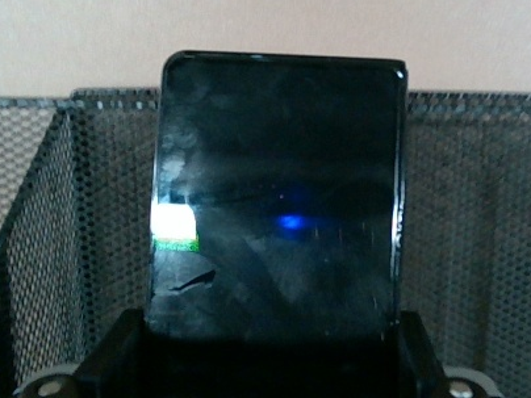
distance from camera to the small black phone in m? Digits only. 0.143
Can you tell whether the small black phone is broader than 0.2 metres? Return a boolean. False
